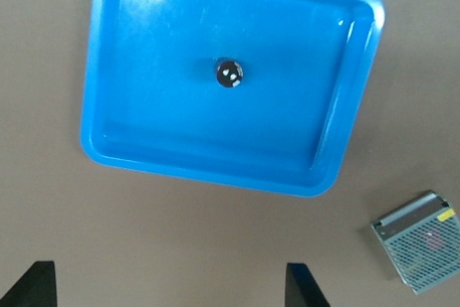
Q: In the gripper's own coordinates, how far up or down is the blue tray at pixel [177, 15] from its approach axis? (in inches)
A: Up: 7 inches.
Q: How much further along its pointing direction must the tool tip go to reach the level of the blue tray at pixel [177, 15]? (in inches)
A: About 13 inches.
